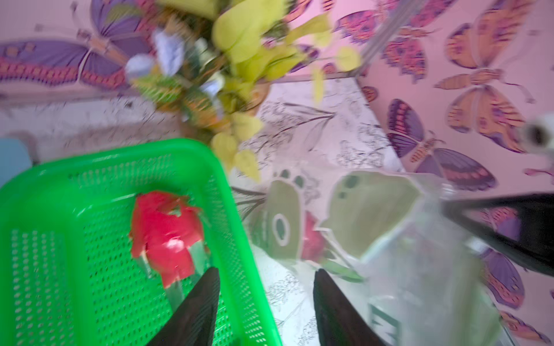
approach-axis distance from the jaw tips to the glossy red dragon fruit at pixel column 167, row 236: 12.8 centimeters.
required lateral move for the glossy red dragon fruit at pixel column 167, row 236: Left.
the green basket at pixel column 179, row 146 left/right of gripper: Left.
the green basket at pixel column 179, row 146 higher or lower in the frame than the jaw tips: Higher.
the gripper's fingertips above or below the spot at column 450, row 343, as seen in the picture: Above.
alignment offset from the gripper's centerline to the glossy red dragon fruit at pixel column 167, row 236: Left: 13.2 centimeters, down: 10.1 centimeters.
